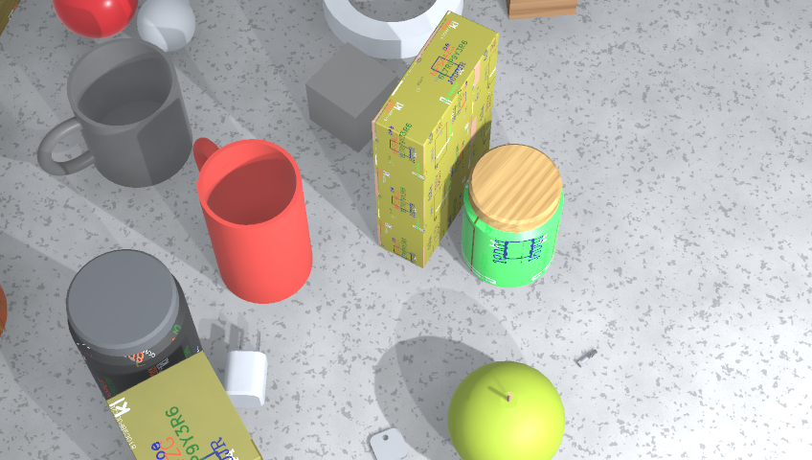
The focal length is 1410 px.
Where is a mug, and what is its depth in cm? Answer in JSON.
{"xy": [124, 98], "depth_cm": 104.6}
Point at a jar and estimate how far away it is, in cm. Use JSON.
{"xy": [128, 319], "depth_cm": 84.1}
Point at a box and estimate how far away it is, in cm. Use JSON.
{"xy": [433, 136], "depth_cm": 85.5}
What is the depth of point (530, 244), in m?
0.924
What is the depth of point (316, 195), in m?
1.020
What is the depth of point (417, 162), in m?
0.867
